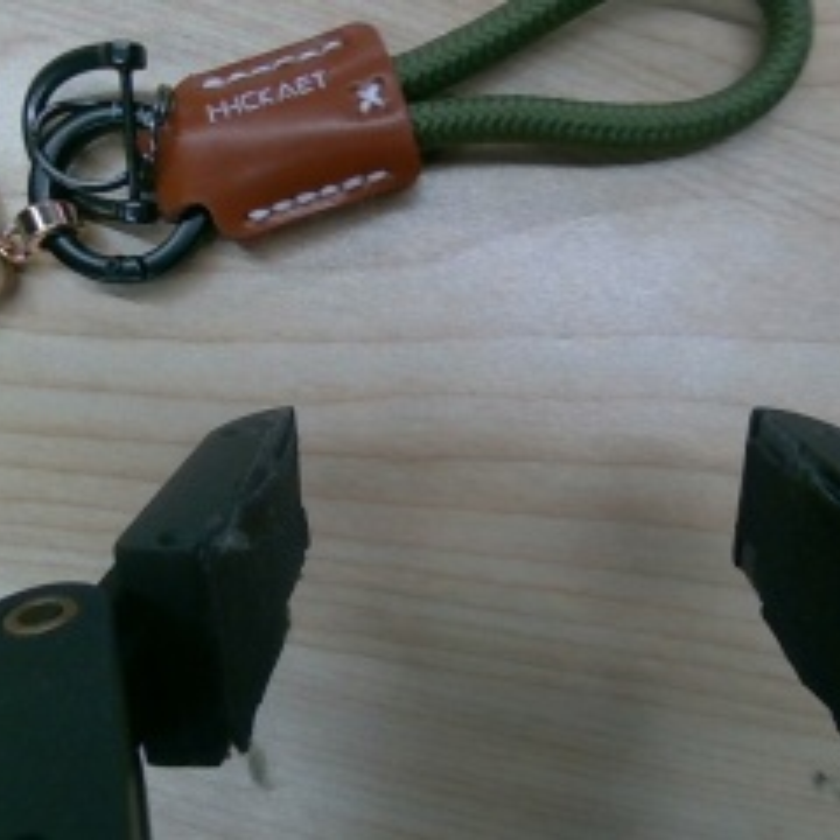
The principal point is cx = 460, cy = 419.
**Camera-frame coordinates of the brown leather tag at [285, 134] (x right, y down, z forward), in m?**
(-0.025, -0.041, 0.110)

